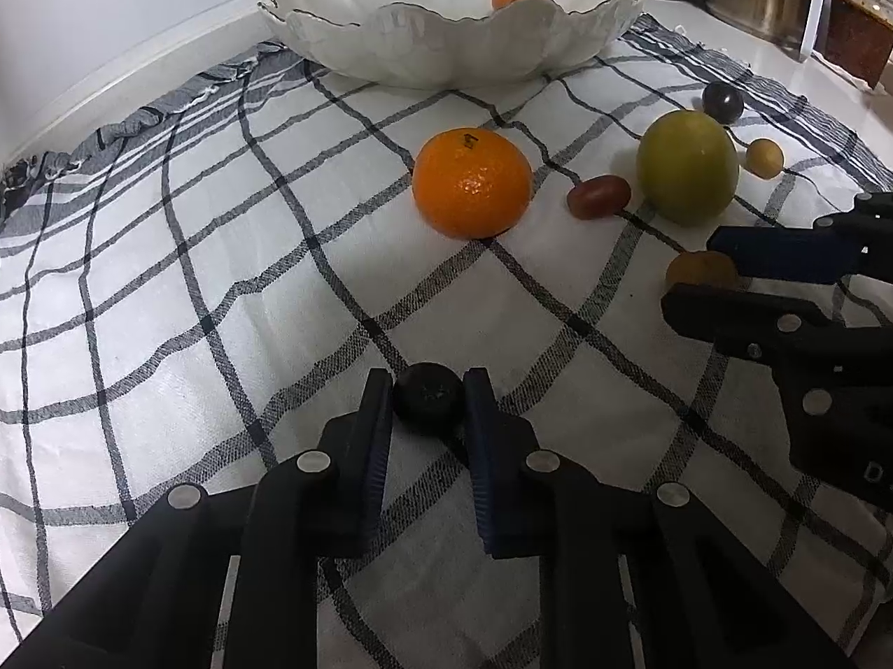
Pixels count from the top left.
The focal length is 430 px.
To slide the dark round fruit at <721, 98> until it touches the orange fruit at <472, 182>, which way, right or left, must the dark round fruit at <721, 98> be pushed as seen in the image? Left.
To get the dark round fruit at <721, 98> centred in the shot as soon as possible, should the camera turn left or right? Right.
